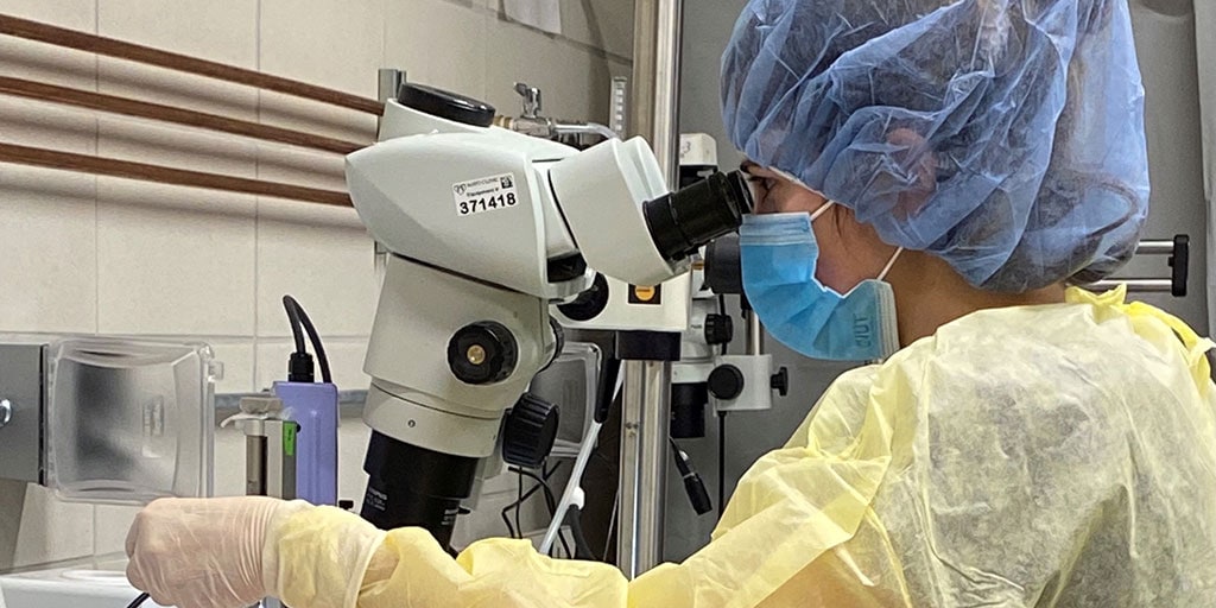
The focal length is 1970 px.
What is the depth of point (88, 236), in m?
1.754
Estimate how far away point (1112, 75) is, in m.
1.441
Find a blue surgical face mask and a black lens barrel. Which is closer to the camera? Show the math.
Blue surgical face mask: at (810, 298), depth ≈ 156.1 cm
Black lens barrel: at (697, 214), depth ≈ 140.7 cm
Depths: 140.7 < 156.1
Answer: black lens barrel
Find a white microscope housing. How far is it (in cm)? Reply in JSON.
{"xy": [493, 277], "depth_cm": 144.4}
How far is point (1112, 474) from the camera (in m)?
1.287
